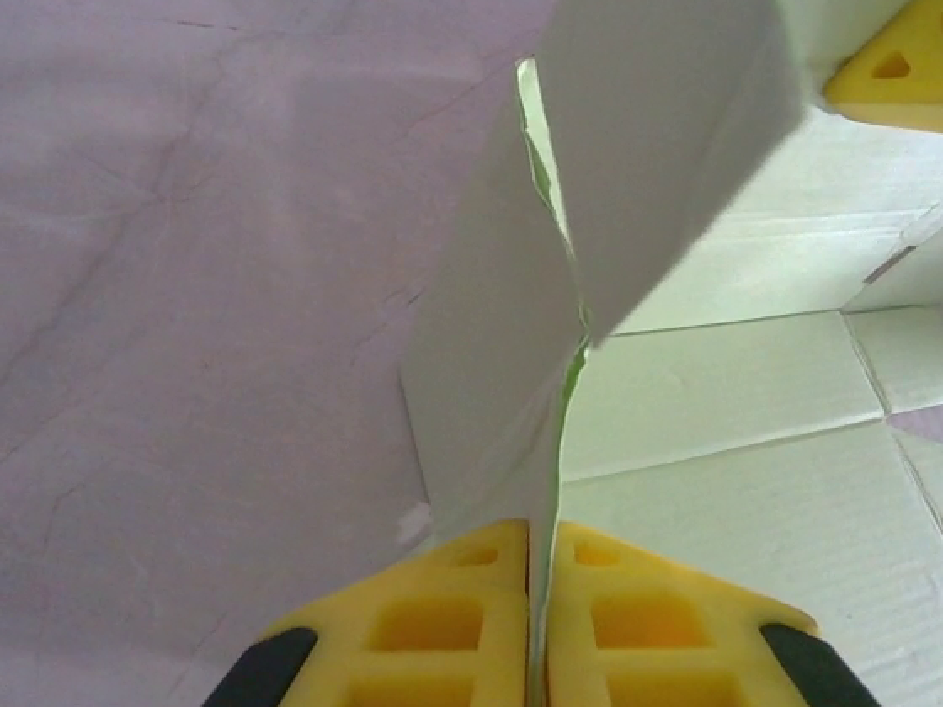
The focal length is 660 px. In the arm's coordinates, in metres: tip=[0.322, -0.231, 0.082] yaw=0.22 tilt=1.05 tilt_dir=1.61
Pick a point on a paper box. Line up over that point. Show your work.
Paper box: at (676, 324)
Where the gripper would land: (451, 620)
Gap right in the image ≈ 0.061 m
Gap up in the image ≈ 0.081 m
Image right, in the arm's axes = (cos(yaw), sin(yaw)) = (cos(0.22), sin(0.22)) = (0.976, 0.218)
Image up, in the arm's axes = (-sin(yaw), cos(yaw)) = (-0.218, 0.976)
Move = gap right * image right + gap up * image up = 0.061 * (0.976, 0.218) + 0.081 * (-0.218, 0.976) = (0.042, 0.092) m
Target = tip + move = (0.322, -0.231) + (0.042, 0.092) = (0.364, -0.139) m
Length of the move = sqrt(0.042^2 + 0.092^2) = 0.101 m
Already lined up (within 0.02 m)? 0.101 >= 0.02, so no
